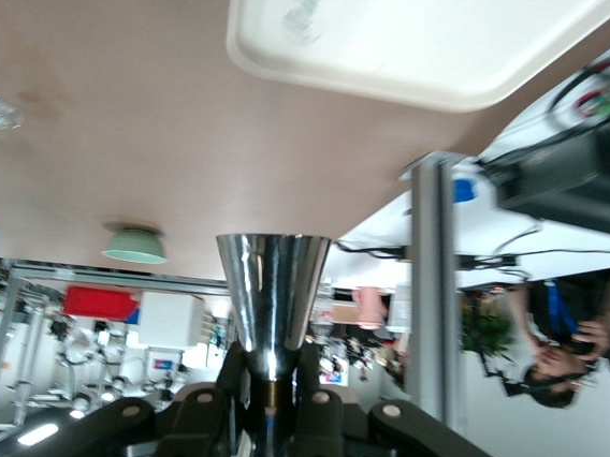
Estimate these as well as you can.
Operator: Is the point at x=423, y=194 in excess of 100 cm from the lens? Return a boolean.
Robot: False
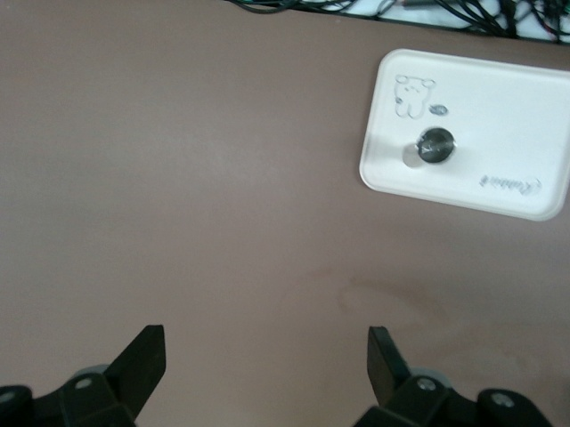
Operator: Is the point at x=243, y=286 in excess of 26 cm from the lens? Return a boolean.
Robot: True
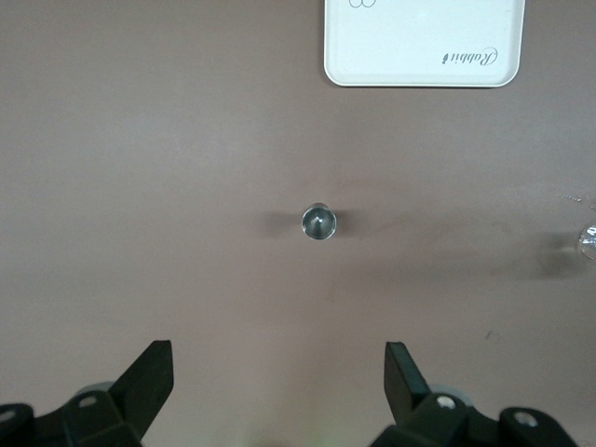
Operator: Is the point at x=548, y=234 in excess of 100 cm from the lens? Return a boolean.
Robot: False
